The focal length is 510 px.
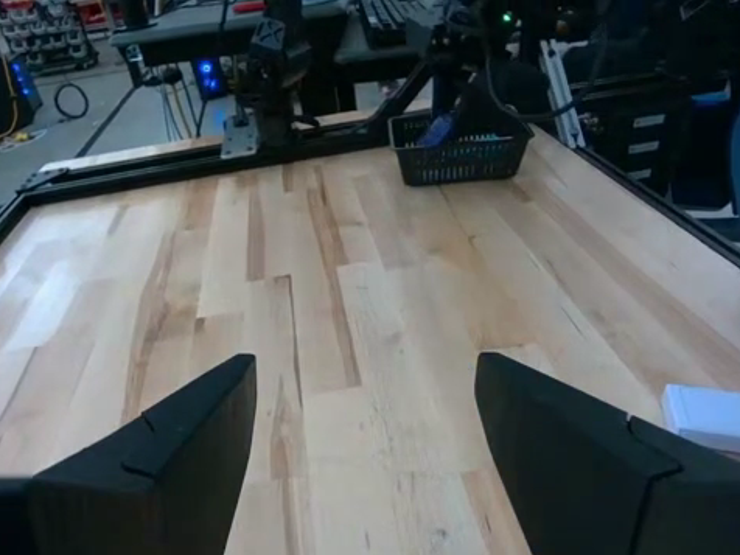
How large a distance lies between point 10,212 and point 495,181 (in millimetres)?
615

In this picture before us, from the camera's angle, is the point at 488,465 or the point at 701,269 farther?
the point at 701,269

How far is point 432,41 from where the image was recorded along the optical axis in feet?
1.83

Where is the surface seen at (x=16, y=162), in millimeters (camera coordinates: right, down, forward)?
(-2518, -823, 3351)

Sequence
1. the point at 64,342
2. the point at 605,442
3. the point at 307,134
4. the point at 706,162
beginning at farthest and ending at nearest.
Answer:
the point at 706,162 → the point at 307,134 → the point at 64,342 → the point at 605,442

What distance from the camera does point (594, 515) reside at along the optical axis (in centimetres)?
7.1

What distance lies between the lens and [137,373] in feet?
1.25

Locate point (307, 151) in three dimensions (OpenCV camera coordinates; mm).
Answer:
(-89, -176, 701)

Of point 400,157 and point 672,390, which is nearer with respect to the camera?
point 672,390

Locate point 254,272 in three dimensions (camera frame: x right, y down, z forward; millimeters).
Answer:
(-113, -5, 483)

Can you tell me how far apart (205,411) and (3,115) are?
451.8 centimetres

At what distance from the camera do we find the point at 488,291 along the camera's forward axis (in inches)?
16.99

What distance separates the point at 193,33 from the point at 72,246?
0.57 metres

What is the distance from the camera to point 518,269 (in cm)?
45.3

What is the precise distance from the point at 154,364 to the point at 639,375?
1.153 ft

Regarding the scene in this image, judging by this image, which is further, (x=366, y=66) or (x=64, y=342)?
(x=366, y=66)

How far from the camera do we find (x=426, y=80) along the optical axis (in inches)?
26.96

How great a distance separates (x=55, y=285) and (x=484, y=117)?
50.7 cm

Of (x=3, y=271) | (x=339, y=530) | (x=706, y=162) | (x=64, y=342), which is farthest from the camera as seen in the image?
(x=706, y=162)

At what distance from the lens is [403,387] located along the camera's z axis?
0.35m

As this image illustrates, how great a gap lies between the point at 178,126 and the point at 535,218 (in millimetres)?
942

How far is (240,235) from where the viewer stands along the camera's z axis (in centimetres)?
54.5

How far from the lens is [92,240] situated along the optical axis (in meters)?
0.56
